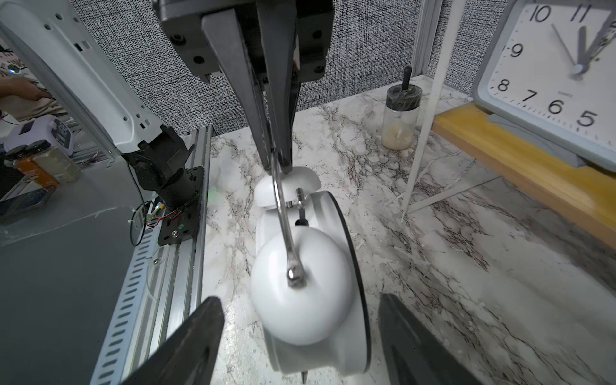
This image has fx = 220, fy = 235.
Question: How far is the white clock at (x=546, y=76) from my fingertips?
A: 27.3 cm
B: 8.4 cm
C: 15.2 cm
D: 49.2 cm
Answer: A

